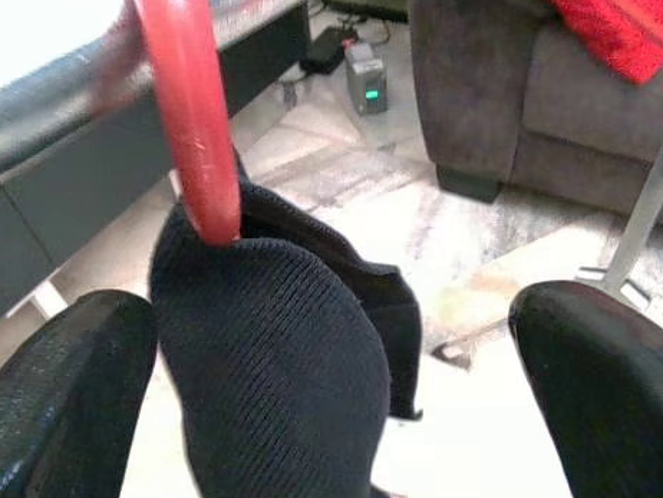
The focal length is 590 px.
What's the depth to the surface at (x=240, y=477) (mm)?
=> Somewhere near 109 mm.
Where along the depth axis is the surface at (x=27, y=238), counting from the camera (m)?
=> 0.819 m.
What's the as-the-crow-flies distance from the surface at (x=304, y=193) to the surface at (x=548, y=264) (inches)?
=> Around 20.2 in.
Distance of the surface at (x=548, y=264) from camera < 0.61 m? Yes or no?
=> No
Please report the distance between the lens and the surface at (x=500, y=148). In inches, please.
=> Roughly 40.9 in.
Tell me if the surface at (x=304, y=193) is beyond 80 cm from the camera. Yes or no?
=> Yes
